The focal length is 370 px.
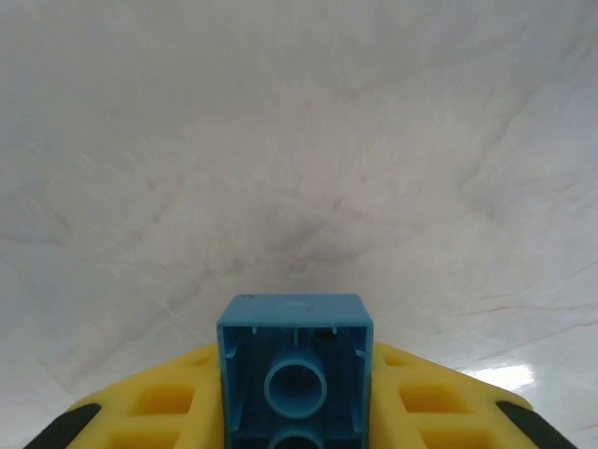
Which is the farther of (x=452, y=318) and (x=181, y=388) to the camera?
(x=452, y=318)

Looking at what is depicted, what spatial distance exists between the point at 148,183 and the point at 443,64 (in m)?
0.109

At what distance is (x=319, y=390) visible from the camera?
76 millimetres

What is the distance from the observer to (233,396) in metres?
0.075

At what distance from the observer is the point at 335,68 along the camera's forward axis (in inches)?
4.90

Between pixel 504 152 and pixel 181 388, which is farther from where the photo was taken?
pixel 504 152

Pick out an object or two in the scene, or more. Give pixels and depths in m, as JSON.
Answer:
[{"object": "blue lego", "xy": [295, 369], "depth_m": 0.079}]

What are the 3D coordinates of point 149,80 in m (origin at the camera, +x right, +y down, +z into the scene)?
(-0.050, -0.050, 0.127)

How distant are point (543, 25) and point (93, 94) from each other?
0.510 feet

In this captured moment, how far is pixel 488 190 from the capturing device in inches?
4.82

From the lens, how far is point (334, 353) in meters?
0.079

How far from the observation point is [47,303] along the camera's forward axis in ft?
0.418

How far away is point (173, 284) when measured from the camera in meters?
0.126

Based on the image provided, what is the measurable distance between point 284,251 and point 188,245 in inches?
1.30

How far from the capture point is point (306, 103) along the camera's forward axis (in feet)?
0.409

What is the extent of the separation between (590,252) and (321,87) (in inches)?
4.16

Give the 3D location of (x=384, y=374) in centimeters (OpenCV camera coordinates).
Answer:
(1.8, 2.9, 7.2)
